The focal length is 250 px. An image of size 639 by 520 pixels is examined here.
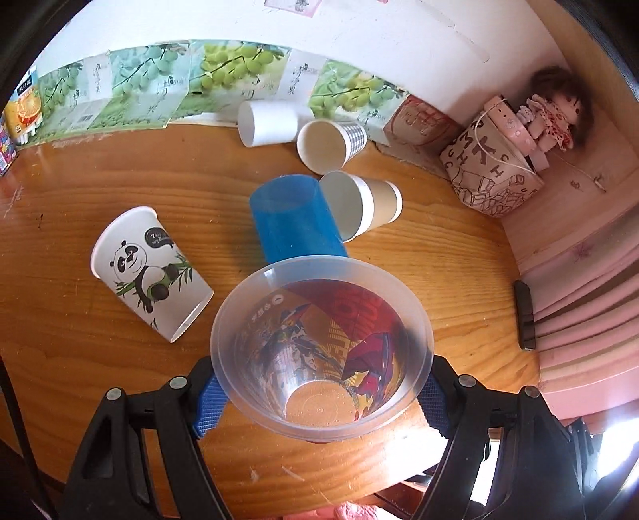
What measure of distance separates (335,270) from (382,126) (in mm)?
417

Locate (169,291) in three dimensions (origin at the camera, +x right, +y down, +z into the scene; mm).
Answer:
(-96, 15, 135)

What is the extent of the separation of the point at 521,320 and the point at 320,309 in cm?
47.3

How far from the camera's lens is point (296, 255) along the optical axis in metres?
0.19

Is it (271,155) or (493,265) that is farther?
(493,265)

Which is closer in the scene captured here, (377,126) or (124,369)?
(124,369)

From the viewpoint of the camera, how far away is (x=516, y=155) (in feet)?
0.96

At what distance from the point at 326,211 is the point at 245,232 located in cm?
8.3

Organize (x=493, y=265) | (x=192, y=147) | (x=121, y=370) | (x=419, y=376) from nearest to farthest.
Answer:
1. (x=419, y=376)
2. (x=121, y=370)
3. (x=192, y=147)
4. (x=493, y=265)

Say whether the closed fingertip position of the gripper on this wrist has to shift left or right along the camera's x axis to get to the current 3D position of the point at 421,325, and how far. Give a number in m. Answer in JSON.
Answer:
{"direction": "right", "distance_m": 0.041}

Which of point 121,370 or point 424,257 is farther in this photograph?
point 424,257

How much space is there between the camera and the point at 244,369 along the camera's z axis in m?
0.09

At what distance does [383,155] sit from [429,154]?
15.8 cm

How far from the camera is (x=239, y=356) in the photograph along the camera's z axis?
0.295ft

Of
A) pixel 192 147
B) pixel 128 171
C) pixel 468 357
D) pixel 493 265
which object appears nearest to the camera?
pixel 128 171

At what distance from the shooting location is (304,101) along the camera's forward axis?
0.35 meters

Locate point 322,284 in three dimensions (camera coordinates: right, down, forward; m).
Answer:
(0.001, 0.008, 0.110)

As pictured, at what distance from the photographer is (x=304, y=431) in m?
0.07

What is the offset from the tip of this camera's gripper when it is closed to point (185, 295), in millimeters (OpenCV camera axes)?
(-87, -17, 10)

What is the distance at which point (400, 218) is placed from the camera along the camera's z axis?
12.77 inches

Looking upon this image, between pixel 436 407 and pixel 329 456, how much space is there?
0.532 feet

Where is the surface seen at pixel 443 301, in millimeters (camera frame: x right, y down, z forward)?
(162, 45, 294)

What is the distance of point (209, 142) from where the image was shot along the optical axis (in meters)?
0.26

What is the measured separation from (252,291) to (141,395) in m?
0.06

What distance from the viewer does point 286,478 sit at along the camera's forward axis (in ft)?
0.50

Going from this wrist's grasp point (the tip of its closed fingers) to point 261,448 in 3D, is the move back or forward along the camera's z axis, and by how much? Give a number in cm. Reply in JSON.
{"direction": "forward", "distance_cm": 2.8}

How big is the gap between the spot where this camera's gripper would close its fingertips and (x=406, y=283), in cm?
18.5
